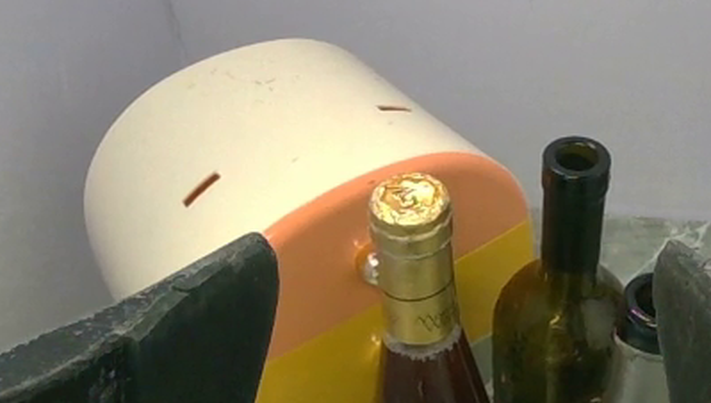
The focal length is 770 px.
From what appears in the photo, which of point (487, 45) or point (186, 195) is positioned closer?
point (186, 195)

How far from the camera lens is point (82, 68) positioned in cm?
58.8

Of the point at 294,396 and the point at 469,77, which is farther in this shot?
the point at 469,77

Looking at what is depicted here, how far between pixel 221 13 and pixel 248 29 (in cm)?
2.6

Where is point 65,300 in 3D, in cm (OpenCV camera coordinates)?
(-20.0, 6.8, 58.8)

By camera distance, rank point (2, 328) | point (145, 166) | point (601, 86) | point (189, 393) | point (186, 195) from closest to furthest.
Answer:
1. point (189, 393)
2. point (186, 195)
3. point (145, 166)
4. point (2, 328)
5. point (601, 86)

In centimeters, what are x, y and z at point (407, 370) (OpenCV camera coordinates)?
(2.1, 6.6, 30.6)

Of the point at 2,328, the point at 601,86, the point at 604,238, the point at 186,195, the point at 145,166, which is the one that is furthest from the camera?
the point at 604,238

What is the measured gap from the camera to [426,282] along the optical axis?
0.901 ft

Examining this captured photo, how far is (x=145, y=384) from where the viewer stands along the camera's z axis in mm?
100

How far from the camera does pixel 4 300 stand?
20.85 inches

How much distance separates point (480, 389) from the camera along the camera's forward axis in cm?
33.5

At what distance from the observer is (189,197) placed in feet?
1.373

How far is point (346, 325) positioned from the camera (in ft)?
1.387

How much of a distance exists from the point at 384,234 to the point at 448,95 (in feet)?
1.410

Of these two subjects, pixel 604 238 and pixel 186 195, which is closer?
pixel 186 195

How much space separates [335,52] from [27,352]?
16.76 inches

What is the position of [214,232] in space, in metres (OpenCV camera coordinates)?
(-0.066, 0.015, 0.394)

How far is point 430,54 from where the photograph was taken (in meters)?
0.653

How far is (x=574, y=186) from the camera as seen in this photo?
310mm

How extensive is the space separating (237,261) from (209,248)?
26.5cm

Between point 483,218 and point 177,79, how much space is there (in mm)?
203

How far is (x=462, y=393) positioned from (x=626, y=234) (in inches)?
16.10
